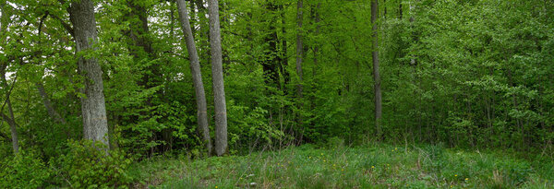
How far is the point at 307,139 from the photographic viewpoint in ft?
48.1

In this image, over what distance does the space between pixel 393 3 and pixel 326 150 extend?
10.6 metres

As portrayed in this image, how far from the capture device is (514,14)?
29.1ft

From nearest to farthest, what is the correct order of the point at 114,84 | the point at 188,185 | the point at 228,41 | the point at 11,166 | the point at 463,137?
the point at 188,185
the point at 11,166
the point at 114,84
the point at 228,41
the point at 463,137

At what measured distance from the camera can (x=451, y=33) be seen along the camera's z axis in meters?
11.8

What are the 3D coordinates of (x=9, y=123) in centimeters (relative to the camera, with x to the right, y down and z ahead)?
(-644, 69, 778)

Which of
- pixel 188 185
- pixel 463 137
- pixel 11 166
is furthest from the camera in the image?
pixel 463 137

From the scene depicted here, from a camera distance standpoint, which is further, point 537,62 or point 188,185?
point 537,62

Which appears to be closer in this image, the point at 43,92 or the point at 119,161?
the point at 119,161

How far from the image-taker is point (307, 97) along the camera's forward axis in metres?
13.9

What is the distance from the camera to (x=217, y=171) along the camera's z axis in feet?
21.5

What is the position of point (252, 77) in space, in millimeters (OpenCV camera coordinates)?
(-914, -621, 12070)

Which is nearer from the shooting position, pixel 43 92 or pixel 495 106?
pixel 43 92

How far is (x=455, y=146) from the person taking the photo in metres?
12.4

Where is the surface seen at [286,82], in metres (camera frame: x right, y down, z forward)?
(0.42, -0.53, 14.13)

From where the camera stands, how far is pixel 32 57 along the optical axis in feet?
23.1

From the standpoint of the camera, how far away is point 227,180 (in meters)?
5.70

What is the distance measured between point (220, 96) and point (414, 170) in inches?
219

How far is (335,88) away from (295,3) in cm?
413

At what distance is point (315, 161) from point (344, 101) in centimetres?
728

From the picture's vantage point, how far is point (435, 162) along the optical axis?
6.20 meters

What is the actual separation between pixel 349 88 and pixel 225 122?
29.5ft

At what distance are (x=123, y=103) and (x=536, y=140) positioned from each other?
12446mm
